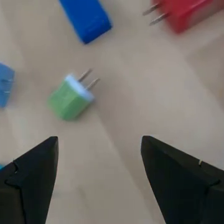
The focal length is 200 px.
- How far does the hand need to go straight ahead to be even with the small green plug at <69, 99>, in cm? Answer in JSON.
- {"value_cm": 7.6}
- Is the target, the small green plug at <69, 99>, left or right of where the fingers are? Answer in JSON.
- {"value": "left"}
